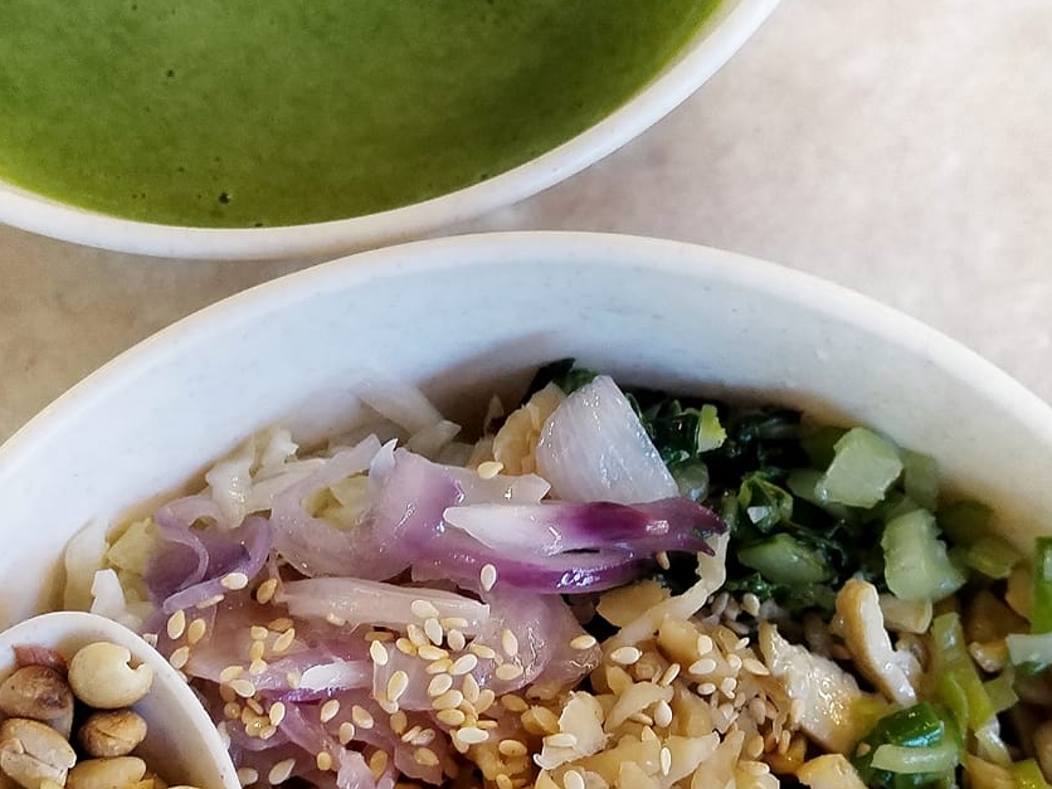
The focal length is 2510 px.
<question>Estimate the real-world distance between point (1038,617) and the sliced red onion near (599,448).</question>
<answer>5.3 cm</answer>
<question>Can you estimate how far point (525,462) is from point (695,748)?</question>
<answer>3.7 cm</answer>
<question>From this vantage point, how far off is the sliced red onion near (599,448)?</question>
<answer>27.5 cm</answer>
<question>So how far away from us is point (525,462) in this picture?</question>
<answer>27.8 cm</answer>
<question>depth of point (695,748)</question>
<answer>26.8 cm</answer>
